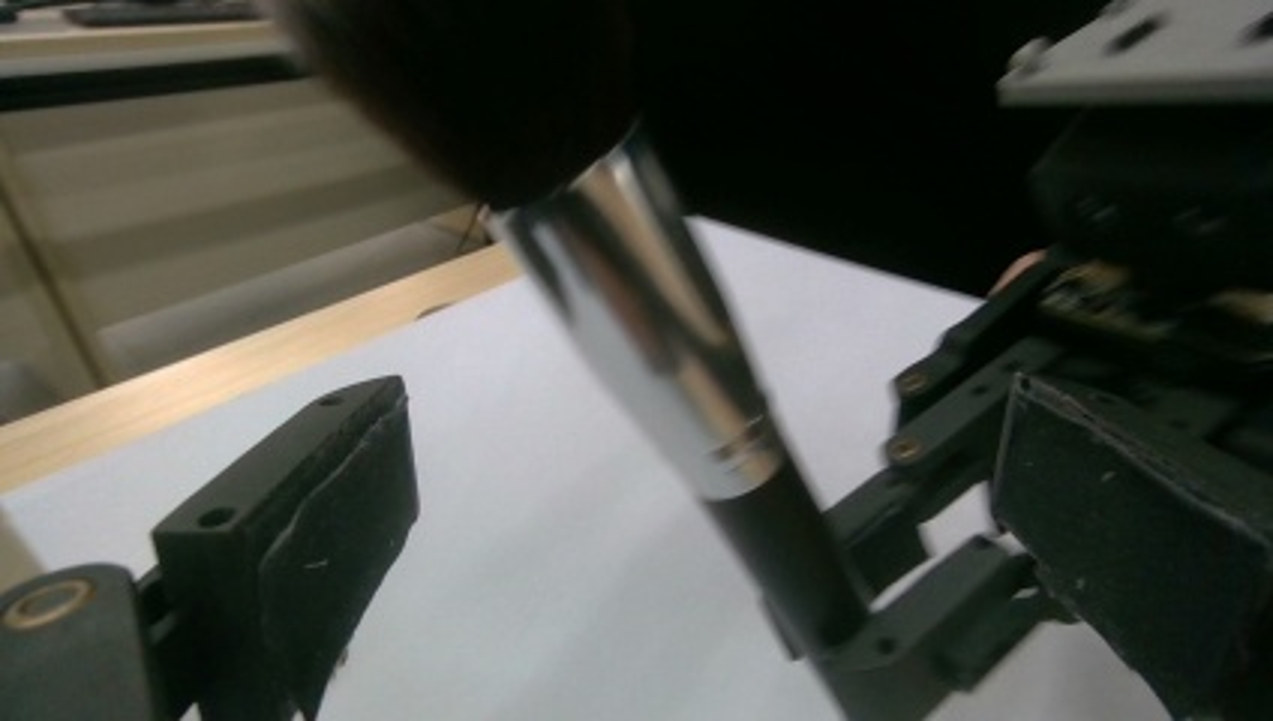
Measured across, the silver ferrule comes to 1.5 centimeters.
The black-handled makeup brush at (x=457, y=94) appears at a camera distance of 4.7 centimeters.
